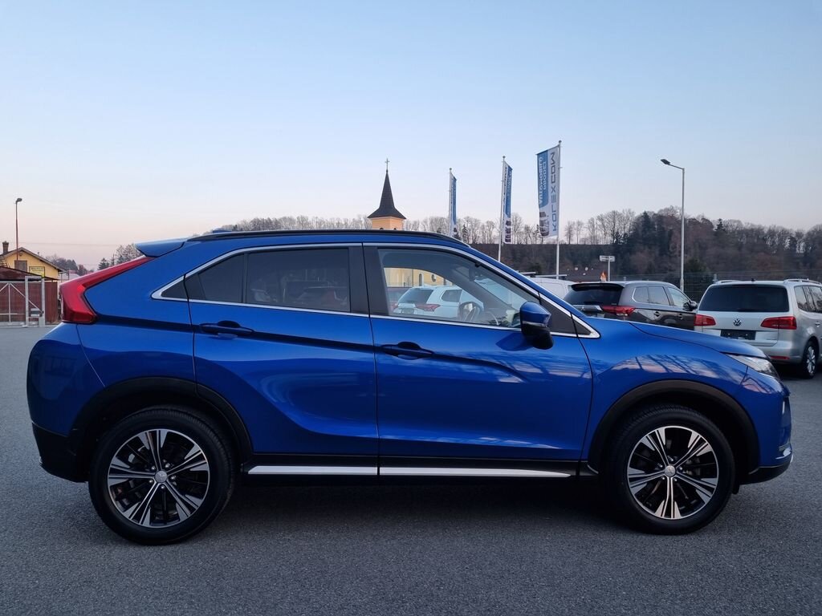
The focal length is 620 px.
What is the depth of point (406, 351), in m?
3.172
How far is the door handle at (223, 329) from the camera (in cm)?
311.6
